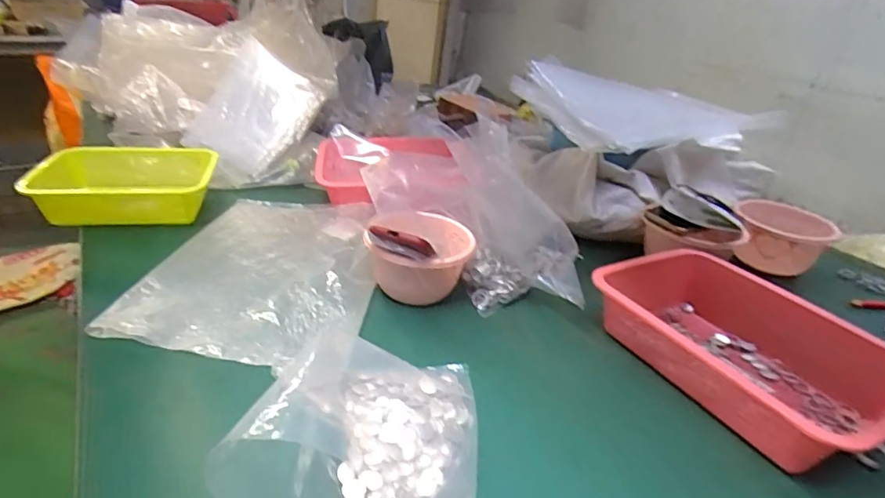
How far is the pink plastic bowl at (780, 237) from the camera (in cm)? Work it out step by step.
Edge pixels: (734, 207), (838, 239)
True size ≈ 18.3 cm
Size in the image = √((838 - 734)² + (239 - 207)²) = 109 px
Focal length ≈ 500 px
Distance from the camera = focal length × true size / size in the image = 500 × 18.3 / 109 = 83.9 cm
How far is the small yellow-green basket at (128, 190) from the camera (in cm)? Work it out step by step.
Edge pixels: (14, 185), (208, 185)
True size ≈ 33.5 cm
Size in the image = 208 - 14 = 194 px
Distance from the camera = focal length × true size / size in the image = 500 × 33.5 / 194 = 86.3 cm
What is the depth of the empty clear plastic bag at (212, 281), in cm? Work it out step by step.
Edge pixels: (92, 320), (357, 333)
True size ≈ 39.1 cm
Size in the image = √((357 - 92)² + (333 - 320)²) = 265 px
Distance from the camera = focal length × true size / size in the image = 500 × 39.1 / 265 = 73.8 cm
